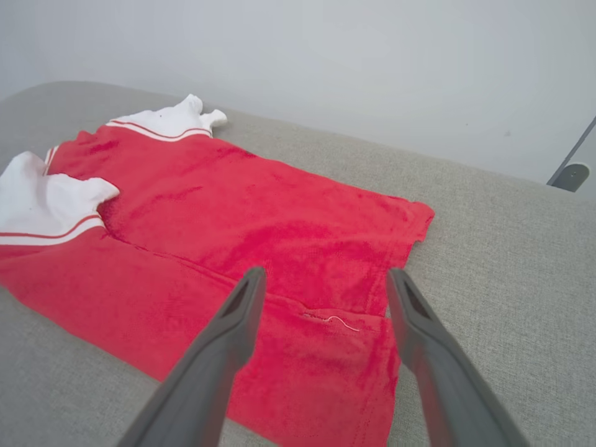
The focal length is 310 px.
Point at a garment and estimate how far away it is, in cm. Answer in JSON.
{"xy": [216, 212], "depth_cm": 30.8}
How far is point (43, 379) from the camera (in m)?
0.224
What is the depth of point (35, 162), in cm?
31.8
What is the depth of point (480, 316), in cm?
25.0
